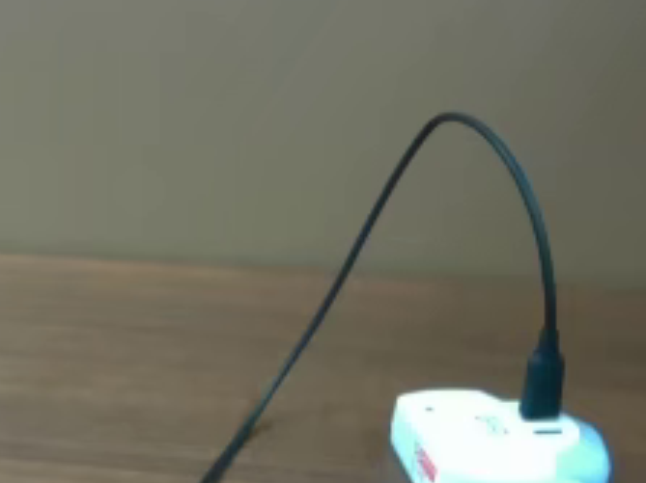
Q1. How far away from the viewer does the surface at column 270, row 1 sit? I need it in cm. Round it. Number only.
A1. 58

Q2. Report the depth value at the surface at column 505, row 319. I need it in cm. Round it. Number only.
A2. 61

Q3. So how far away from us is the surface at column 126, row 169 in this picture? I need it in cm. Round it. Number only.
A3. 62

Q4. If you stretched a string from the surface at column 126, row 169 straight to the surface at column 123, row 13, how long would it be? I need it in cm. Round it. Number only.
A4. 10

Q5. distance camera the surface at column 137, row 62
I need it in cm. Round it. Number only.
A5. 59

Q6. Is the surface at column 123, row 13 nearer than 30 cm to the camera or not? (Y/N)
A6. N

